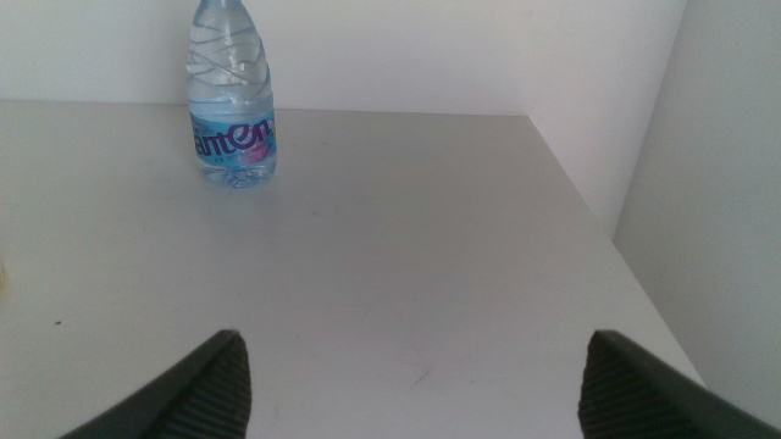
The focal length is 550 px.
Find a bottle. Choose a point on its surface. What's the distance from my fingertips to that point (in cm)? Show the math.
Where the fingertips would meet: at (416, 371), depth ≈ 11.9 cm
Bottle: at (228, 74), depth ≈ 42.6 cm
Ahead = object depth - fingertip depth = 42.6 - 11.9 = 30.7 cm
Right of the fingertips ≈ -12.6 cm
Down from the fingertips ≈ -14.6 cm
Distance = sqrt(ahead^2 + right^2 + down^2) = sqrt(30.7^2 + (-12.6)^2 + (-14.6)^2) = 36.3 cm
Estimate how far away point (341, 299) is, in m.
0.357
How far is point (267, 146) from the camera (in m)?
0.472
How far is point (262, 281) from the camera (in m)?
0.370
